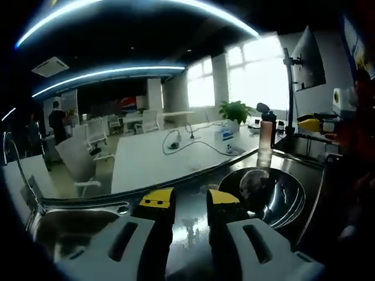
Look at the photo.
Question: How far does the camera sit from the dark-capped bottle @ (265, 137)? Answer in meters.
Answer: About 0.47 metres from the camera.

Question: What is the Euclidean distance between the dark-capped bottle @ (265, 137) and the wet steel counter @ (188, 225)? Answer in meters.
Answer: Just about 0.45 metres.

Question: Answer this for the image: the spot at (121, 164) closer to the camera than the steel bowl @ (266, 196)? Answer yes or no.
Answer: no

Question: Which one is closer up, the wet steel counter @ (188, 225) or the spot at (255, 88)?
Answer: The wet steel counter @ (188, 225) is nearer.

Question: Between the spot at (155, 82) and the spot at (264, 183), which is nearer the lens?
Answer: The nearer one is the spot at (264, 183).

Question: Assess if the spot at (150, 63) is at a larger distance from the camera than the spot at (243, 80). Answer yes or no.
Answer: yes

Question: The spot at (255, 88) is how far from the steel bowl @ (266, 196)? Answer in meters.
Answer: Roughly 3.19 metres.

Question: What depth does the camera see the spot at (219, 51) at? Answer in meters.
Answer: 3.28 metres or so.

